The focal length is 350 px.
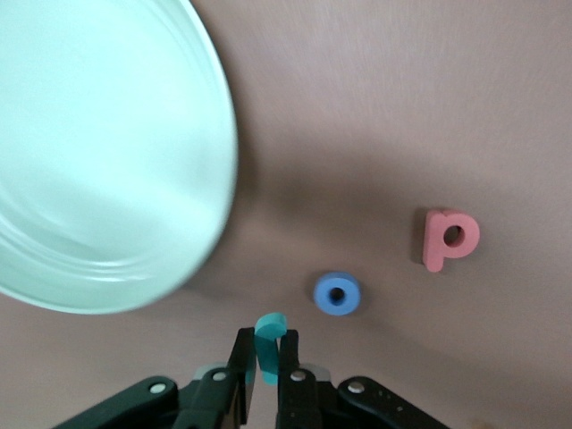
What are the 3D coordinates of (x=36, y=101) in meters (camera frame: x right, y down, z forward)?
(-0.135, -0.062, 0.183)

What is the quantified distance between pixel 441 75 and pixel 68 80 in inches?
7.32

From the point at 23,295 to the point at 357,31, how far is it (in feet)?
0.753

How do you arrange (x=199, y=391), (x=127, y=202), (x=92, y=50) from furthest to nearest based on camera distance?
1. (x=127, y=202)
2. (x=92, y=50)
3. (x=199, y=391)

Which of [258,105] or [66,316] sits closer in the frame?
[258,105]

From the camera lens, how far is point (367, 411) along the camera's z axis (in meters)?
0.098

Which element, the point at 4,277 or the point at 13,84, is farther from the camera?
the point at 4,277

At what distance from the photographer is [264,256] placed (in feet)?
0.656

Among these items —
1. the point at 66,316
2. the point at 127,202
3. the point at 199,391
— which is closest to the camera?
the point at 199,391

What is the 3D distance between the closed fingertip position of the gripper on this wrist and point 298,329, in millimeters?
52

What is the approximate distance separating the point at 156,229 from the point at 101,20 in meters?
0.107

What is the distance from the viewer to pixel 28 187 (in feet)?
0.655

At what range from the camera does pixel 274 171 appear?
0.183 metres

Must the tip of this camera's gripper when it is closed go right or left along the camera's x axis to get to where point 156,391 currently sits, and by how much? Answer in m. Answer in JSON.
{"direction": "left", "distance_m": 0.031}

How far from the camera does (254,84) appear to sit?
17.1 centimetres

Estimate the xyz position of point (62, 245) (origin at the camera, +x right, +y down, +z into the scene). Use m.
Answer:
(-0.137, 0.016, 0.207)

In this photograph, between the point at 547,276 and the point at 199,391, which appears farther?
the point at 547,276

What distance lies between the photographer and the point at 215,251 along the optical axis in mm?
203

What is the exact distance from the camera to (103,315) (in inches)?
9.03

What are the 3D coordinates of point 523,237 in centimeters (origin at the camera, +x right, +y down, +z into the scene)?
(12.1, 1.0, 17.8)

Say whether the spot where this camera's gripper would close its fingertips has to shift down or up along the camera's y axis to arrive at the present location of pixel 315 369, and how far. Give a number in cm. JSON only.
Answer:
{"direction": "down", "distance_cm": 2.8}

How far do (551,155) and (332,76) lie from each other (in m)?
0.111

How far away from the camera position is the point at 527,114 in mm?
160

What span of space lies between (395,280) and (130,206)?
0.510ft

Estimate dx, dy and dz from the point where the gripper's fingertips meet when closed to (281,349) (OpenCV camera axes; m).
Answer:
(0.008, -0.009, -0.025)

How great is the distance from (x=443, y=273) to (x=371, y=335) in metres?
0.057

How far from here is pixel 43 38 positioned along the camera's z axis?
172 mm
